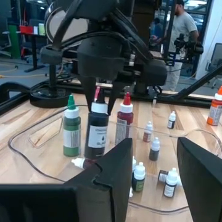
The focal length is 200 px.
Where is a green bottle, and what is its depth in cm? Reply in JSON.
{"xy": [70, 126], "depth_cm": 37.0}
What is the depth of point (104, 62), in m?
0.235
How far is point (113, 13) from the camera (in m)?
0.252
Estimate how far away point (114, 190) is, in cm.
6.2
